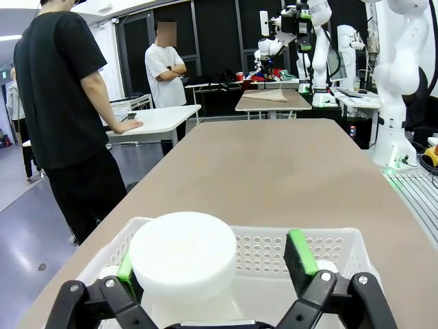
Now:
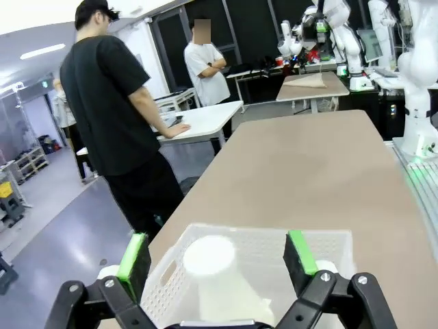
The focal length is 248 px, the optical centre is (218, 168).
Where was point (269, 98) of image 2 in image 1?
[225, 113]
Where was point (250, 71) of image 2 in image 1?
[209, 84]
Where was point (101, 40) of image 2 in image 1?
[63, 15]
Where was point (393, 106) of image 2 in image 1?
[352, 127]
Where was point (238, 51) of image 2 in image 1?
[199, 63]
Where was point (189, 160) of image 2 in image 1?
[137, 167]
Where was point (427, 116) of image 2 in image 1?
[402, 127]
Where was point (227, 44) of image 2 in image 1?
[189, 54]
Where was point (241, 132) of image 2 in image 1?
[198, 132]
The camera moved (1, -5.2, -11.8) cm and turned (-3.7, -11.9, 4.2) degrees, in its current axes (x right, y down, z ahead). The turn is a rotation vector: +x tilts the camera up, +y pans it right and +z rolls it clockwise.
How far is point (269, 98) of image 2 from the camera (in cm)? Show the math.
Same point in image 1: (225, 113)
Lens distortion: small
Corrected for the turn = (225, 113) rotated by (3.7, 11.9, -4.2) degrees = (273, 92)
Parallax in y = 92 - 98 = -6 px, too small to triangulate
Depth by eye ≈ 482.1 cm
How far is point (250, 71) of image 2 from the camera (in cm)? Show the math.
Same point in image 1: (209, 84)
Lens distortion: too large to triangulate
Depth by eye ≈ 424.6 cm
